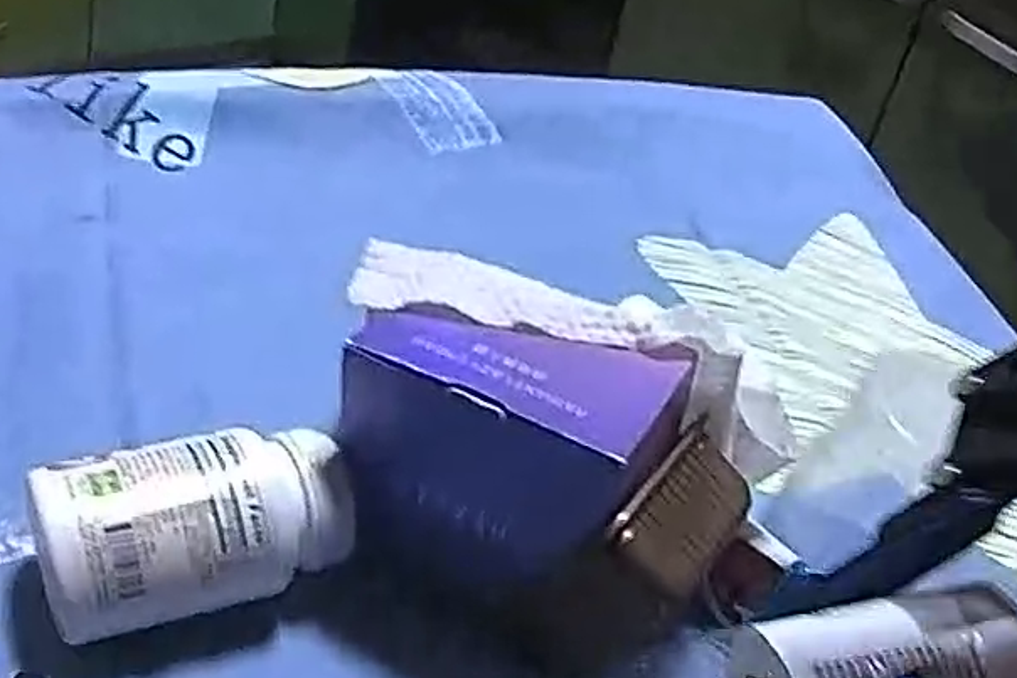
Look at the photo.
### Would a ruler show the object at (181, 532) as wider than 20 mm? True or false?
True

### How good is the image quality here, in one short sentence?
The image is soft and blurry, so most of the small print can't be read.

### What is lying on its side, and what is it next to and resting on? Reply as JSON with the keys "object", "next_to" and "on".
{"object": "white bottle", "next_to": "purple box", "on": "blue surface"}

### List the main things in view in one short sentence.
There is a white bottle, a purple box, some pale crumpled material, a brown ridged object and part of another labelled container on a blue printed surface.

